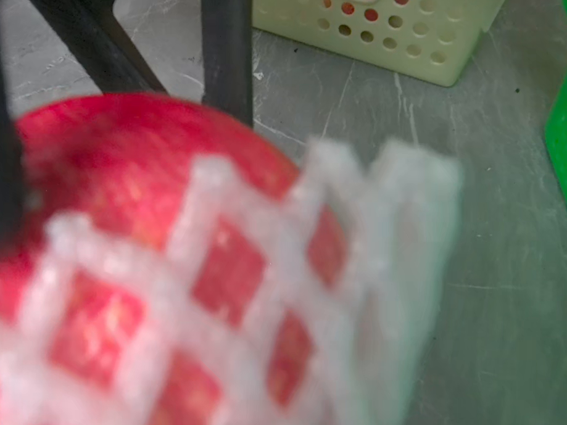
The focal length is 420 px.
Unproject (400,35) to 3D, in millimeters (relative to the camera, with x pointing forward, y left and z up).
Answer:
(268, -68, 99)

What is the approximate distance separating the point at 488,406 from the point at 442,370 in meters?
0.02

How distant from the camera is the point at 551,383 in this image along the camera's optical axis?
21.0 cm

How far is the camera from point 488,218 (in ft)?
0.81

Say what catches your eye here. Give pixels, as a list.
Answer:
- foam net [161,380]

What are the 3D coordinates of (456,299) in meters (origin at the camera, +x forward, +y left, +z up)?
(0.228, -0.087, -0.042)

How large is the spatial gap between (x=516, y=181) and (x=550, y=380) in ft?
0.33

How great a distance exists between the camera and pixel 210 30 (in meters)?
0.09

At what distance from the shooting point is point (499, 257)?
0.779 feet

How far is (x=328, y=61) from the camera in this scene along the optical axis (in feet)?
0.99

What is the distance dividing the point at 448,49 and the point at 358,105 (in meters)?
0.06

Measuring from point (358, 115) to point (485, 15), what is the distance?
8.1 cm

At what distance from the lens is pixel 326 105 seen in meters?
0.29

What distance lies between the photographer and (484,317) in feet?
0.73

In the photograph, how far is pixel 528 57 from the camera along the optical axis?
0.30 m
